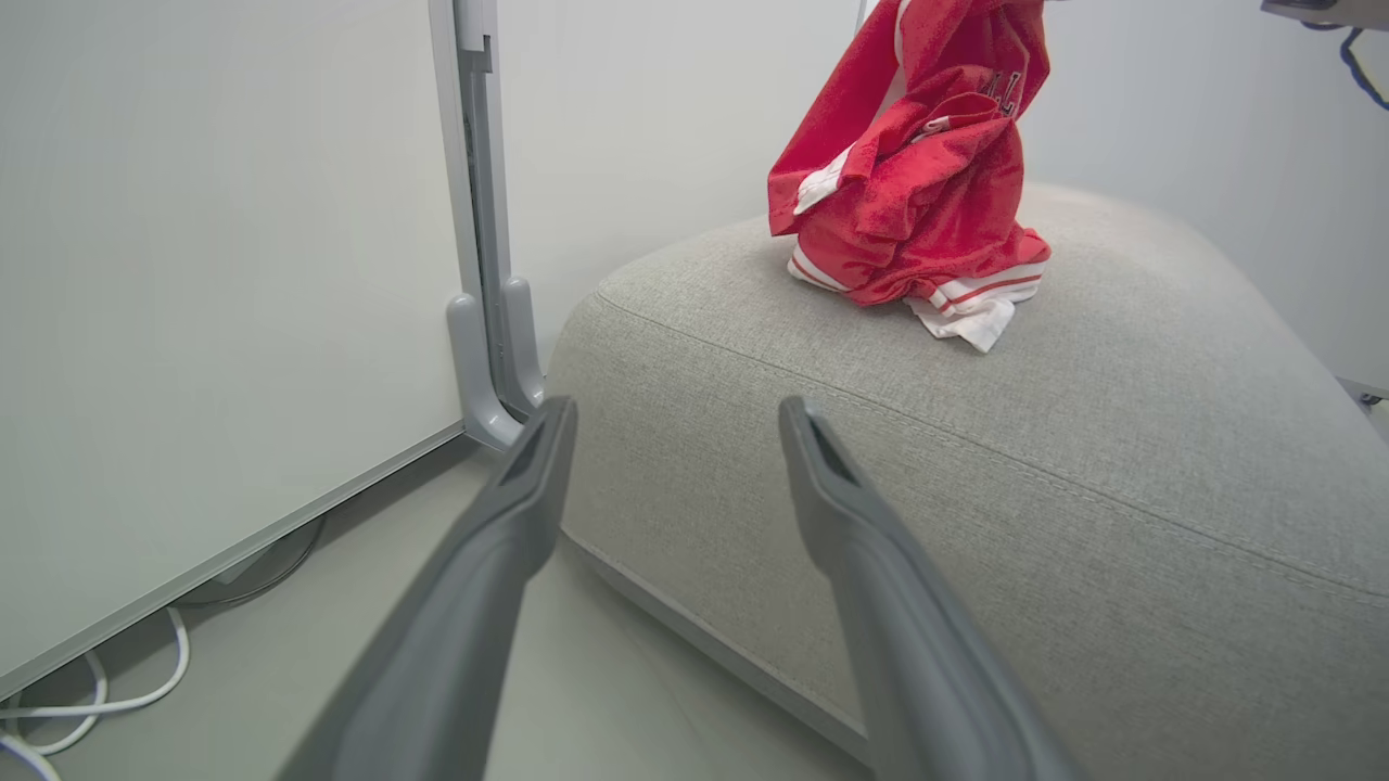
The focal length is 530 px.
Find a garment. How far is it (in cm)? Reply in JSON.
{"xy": [894, 182], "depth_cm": 29.3}
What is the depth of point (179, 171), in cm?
36.2
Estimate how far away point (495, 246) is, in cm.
62.7
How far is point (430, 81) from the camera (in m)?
0.496
